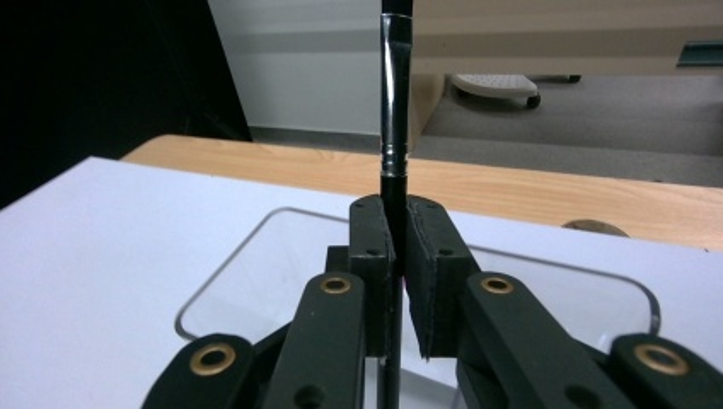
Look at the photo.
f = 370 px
[request] The upright brush at (393, 126) vs the spot at pixel (133, 69): is the first one farther from the camera?
[reply] no
[request] In this picture, how far from the camera is the spot at pixel (427, 230) in millimeters? Roughly is fine. Answer in a sentence.
[reply] The distance from the camera to the spot at pixel (427, 230) is 86 mm.
[request] Between the spot at pixel (355, 259) and the spot at pixel (623, 70), which is nearer the lens? Answer in a sentence.
[reply] The spot at pixel (623, 70) and the spot at pixel (355, 259) differ in depth, and the closer of them is the spot at pixel (355, 259).
[request] distance camera the spot at pixel (72, 178)
Report lengths in millimeters. Roughly is fine. Answer in a sentence.
[reply] The scene depth at the spot at pixel (72, 178) is 425 mm.
